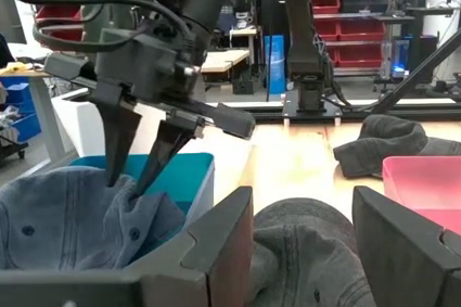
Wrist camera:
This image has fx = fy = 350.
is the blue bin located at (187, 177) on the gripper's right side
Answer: no
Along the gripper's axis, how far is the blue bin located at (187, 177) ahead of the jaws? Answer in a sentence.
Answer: To be level with the blue bin located at (187, 177), the gripper must still advance 321 mm.
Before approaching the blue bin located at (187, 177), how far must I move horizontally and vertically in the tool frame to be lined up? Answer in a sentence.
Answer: To center the blue bin located at (187, 177) on the tool axis, the gripper moves 124 mm left and 143 mm down.
